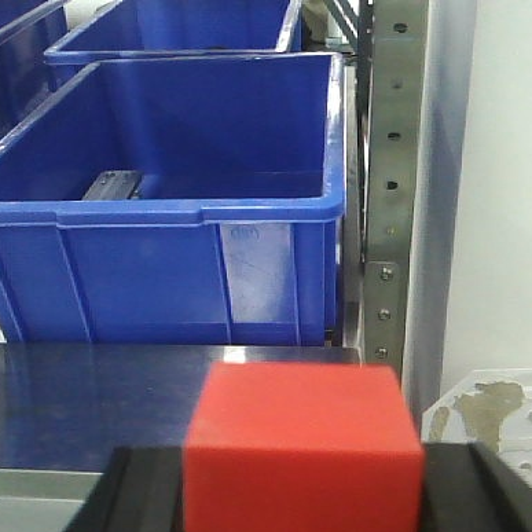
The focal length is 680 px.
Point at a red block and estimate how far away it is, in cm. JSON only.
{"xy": [305, 457], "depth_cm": 8.7}
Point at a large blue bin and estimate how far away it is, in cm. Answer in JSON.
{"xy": [220, 257], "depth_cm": 57.5}
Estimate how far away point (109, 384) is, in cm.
57.0
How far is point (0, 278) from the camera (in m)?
0.60
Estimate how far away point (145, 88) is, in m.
0.94
